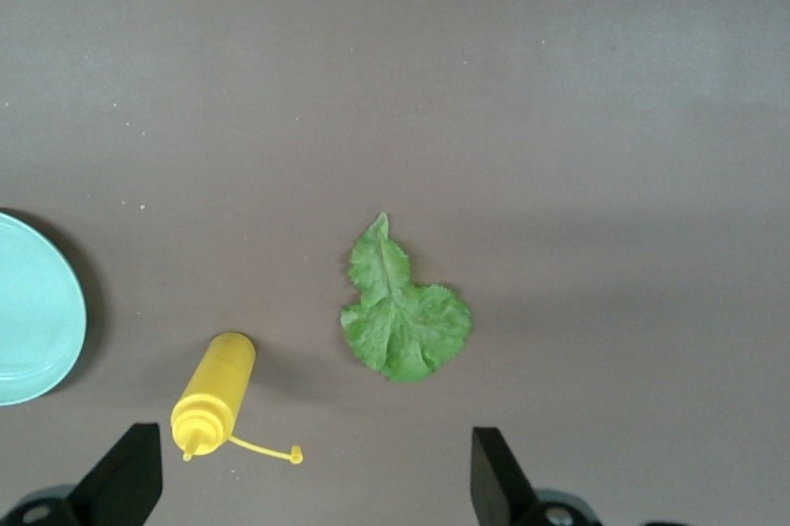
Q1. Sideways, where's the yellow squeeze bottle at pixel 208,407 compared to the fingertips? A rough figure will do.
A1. About 4 in left.

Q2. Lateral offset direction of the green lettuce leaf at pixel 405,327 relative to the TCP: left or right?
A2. From what I can see, right.

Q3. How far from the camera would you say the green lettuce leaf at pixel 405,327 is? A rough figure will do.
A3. I'd say 21 in.

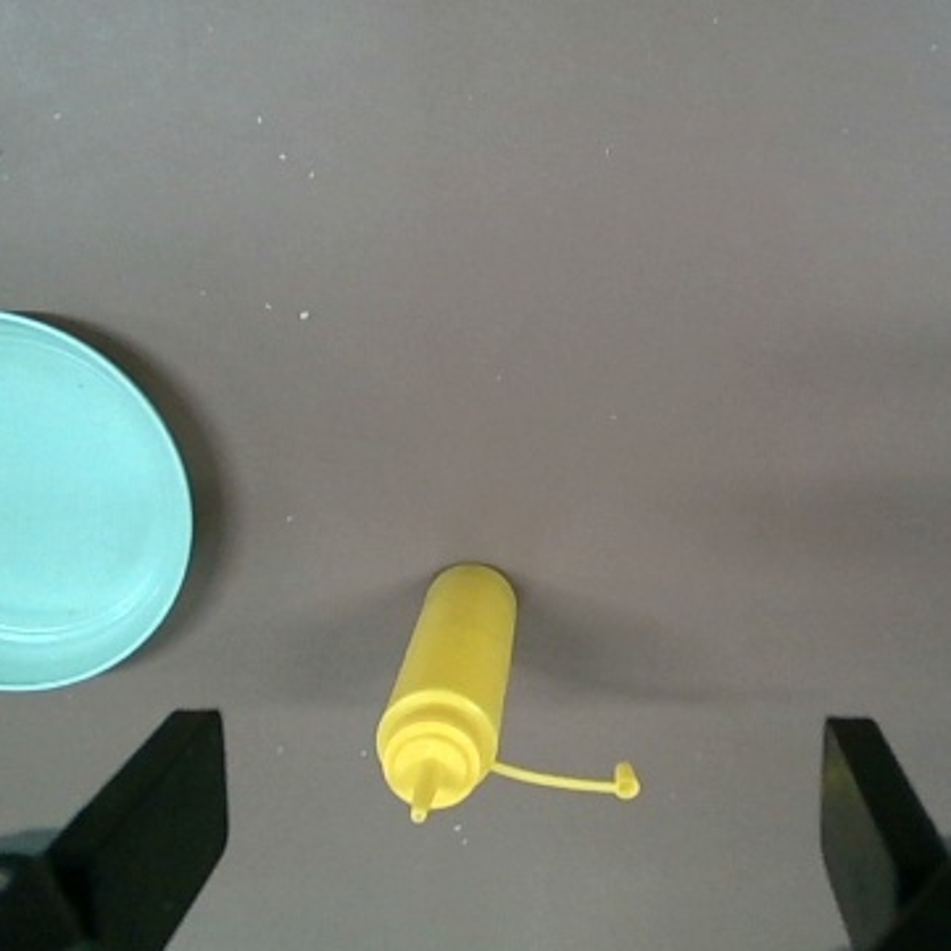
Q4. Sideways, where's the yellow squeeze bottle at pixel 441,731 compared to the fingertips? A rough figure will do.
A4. About 2 in left.

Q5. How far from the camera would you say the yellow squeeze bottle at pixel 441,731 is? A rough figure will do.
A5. I'd say 15 in.

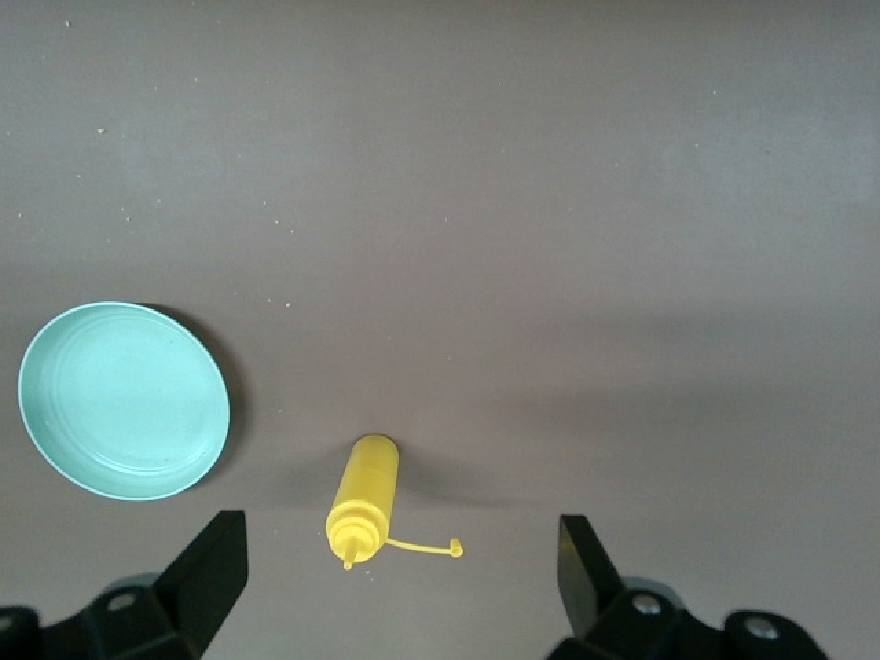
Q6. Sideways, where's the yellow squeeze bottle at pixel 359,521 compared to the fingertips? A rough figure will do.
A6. About 2 in left.

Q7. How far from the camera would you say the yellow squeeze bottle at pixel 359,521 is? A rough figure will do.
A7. I'd say 15 in.

